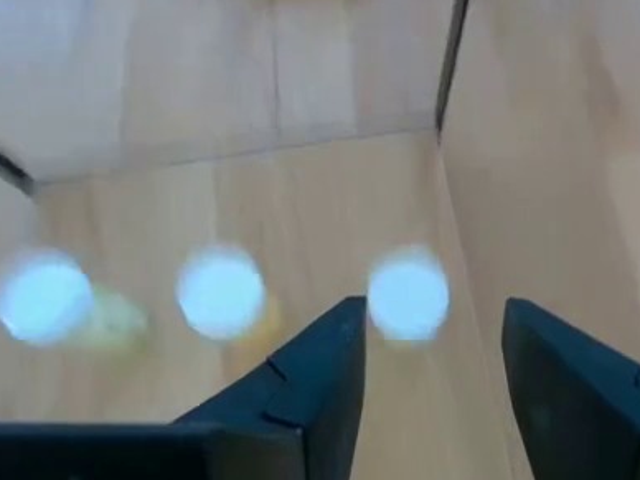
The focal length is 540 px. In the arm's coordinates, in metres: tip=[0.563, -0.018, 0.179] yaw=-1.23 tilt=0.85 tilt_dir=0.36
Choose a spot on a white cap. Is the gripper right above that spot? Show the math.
White cap: pixel (42, 294)
Spot straight below the gripper: (421, 426)
Offset right in the picture ≈ -0.127 m
Offset up in the picture ≈ 0.030 m
Picture right, in the arm's axes = (cos(yaw), sin(yaw)) = (cos(-1.23), sin(-1.23)) = (0.334, -0.942)
Picture up, in the arm's axes = (-sin(yaw), cos(yaw)) = (0.942, 0.334)
Move = offset right × picture right + offset up × picture up = -0.127 × (0.334, -0.942) + 0.030 × (0.942, 0.334) = (-0.014, 0.130) m
New position = tip + move = (0.563, -0.018) + (-0.014, 0.130) = (0.549, 0.112) m
Distance to move = √((-0.014)² + 0.130²) = 0.131 m
Lined up (within 0.02 m)? 0.131 ≥ 0.02, so no
